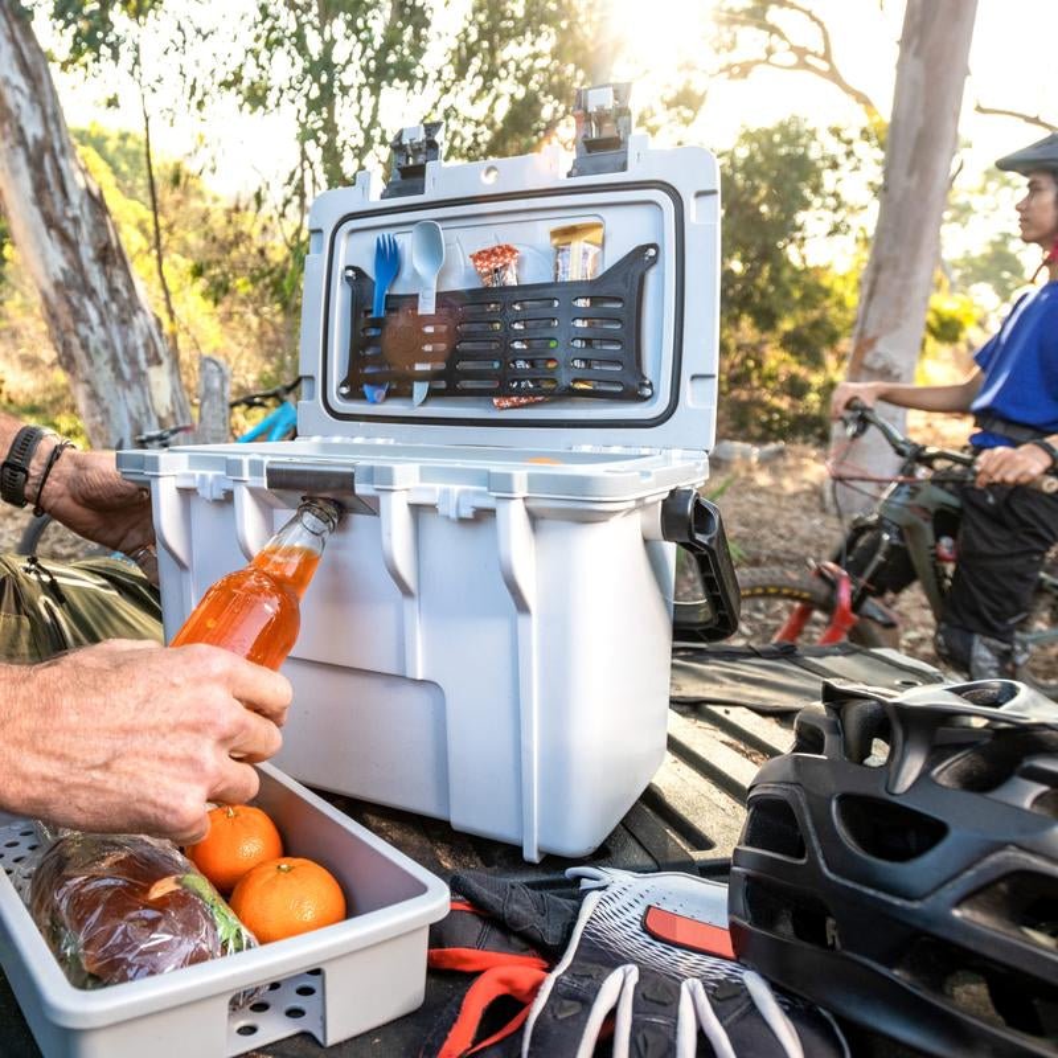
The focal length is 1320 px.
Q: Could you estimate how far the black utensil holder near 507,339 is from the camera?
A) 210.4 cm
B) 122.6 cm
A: B
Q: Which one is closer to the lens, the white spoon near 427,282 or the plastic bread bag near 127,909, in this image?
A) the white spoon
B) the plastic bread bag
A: B
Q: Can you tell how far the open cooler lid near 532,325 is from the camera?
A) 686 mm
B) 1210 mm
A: B
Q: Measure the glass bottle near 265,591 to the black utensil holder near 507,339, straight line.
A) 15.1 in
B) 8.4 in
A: A
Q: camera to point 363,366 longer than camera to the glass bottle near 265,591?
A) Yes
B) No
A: A
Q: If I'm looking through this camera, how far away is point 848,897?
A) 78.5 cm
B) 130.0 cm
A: A
